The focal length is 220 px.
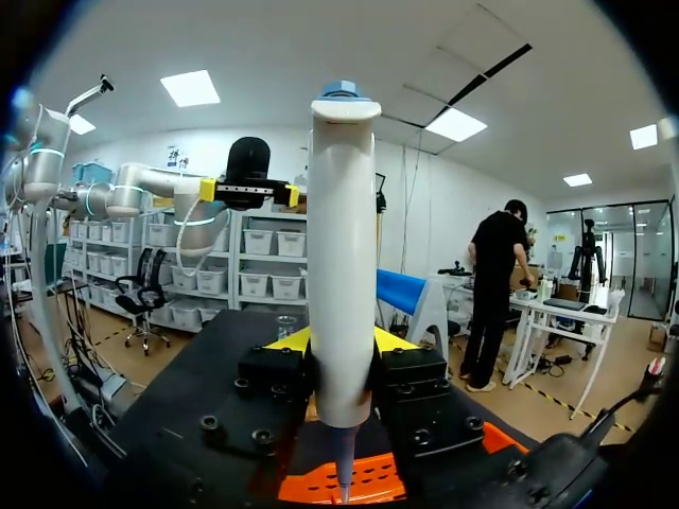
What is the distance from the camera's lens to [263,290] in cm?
205.5

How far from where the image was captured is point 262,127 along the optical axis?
2521mm

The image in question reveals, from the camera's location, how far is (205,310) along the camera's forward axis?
6.333ft

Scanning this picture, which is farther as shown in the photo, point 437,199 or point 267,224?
point 437,199

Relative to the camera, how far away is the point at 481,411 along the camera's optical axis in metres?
0.29

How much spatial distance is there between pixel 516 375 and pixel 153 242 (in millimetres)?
3695

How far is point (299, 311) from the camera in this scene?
237.7 centimetres

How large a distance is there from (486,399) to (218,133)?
408.4 centimetres

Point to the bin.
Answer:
[366,483]

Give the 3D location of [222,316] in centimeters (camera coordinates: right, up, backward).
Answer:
(-50.8, -28.6, -80.6)

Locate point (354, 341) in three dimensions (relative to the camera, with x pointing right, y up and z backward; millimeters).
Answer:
(4, -31, -70)

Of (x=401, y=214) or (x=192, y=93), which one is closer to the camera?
(x=192, y=93)

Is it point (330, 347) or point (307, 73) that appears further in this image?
point (307, 73)

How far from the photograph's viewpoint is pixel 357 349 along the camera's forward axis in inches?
2.79

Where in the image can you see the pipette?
[342,266]

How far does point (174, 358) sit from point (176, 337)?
202.8 cm

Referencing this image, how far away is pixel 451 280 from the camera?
2.23 m

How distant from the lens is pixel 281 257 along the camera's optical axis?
2.09 metres

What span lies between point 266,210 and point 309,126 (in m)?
1.37
